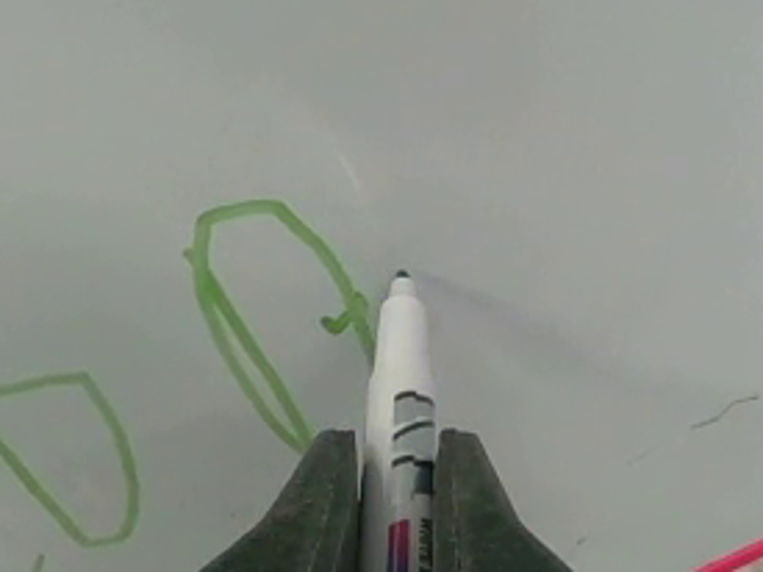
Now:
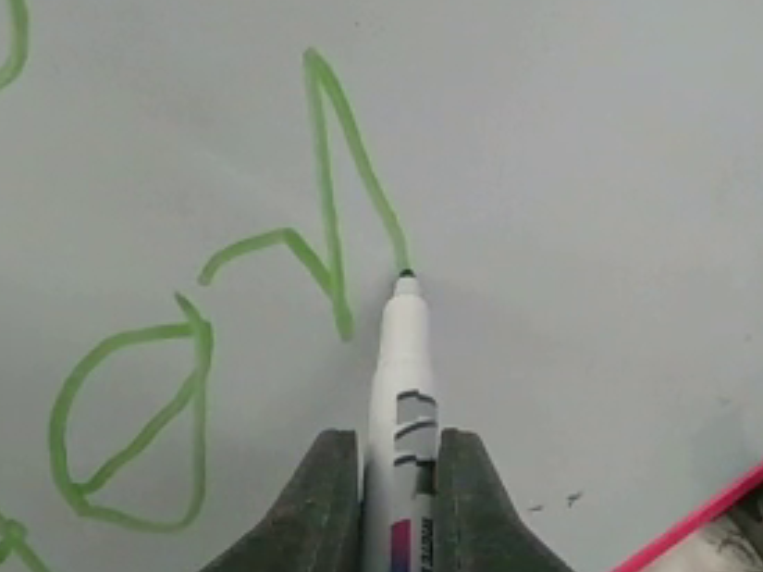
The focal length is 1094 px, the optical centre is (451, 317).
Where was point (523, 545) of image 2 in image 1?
on the gripper
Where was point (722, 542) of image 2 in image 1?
out of view
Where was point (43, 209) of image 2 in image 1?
out of view
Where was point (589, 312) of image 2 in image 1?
out of view
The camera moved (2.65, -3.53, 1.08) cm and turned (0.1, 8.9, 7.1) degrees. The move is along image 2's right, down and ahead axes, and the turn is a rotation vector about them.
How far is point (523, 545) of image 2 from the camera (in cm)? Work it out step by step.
In image 1: it moves with the camera, so can't triangulate
Depth by eye ≈ 10.6 cm
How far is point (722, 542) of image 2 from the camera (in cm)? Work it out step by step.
In image 1: out of view, so can't triangulate
Depth by eye ≈ 29.7 cm
